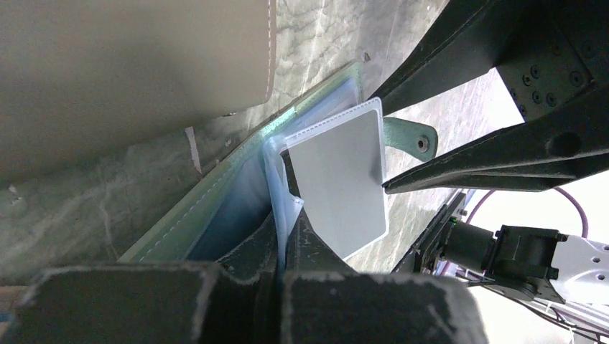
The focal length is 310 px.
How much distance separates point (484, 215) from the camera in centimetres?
70.6

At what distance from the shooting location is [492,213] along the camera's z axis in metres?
0.694

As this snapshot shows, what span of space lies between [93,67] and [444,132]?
1.174ft

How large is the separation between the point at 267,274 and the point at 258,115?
7.7 centimetres

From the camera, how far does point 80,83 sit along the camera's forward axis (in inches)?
2.52

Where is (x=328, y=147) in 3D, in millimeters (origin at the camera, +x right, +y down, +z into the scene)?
(12, -12, 146)

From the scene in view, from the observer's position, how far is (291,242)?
9.5 centimetres

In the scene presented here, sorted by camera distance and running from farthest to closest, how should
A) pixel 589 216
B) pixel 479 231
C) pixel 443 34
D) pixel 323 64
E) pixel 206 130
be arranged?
pixel 589 216
pixel 479 231
pixel 323 64
pixel 443 34
pixel 206 130

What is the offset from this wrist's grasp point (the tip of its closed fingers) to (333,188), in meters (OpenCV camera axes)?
(0.021, -0.010, 0.007)

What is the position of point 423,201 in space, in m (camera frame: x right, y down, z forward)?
(0.139, 0.032, 0.358)

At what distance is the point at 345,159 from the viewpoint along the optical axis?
15.3 cm

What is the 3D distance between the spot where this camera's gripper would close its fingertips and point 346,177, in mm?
33

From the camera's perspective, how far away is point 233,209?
123 millimetres

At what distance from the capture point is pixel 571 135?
0.328 feet

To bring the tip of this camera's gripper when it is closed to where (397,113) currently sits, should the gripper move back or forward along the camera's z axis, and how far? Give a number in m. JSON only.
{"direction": "forward", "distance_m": 0.089}

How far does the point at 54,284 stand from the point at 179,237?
0.079 meters

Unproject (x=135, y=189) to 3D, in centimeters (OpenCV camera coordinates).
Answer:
(-5.3, 0.5, 9.7)

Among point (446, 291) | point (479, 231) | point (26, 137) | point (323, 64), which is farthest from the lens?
point (479, 231)

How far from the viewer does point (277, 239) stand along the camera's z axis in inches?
3.85

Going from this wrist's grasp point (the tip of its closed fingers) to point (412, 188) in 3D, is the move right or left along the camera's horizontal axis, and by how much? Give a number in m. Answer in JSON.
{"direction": "right", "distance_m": 0.060}

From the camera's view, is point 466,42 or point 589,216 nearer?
point 466,42

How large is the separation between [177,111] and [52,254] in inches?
2.03

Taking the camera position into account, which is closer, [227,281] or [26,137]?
[227,281]

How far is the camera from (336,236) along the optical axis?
0.560 ft

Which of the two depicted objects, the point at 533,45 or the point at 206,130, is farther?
the point at 533,45

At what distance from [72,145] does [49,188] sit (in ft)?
0.066

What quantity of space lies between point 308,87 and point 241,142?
4.6 centimetres
